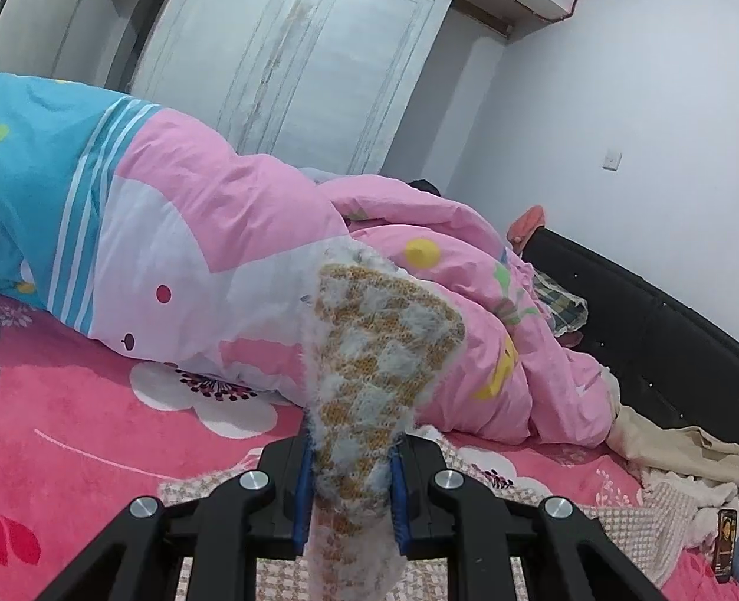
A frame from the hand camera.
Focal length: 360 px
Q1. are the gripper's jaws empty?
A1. no, they're holding fabric

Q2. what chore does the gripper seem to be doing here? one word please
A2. folding

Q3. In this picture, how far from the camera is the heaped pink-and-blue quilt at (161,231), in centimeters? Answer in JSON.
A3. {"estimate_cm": 34.2}

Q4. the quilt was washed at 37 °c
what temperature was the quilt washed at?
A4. 37 °c

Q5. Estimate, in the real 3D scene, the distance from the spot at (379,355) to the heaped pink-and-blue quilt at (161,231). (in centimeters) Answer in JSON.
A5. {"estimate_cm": 34.8}

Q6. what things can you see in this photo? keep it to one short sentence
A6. a bed with a floral sheet, a bunched-up quilt, a fuzzy checkered cloth in the gripper, a dark headboard, pale cabinet doors and a wall switch.

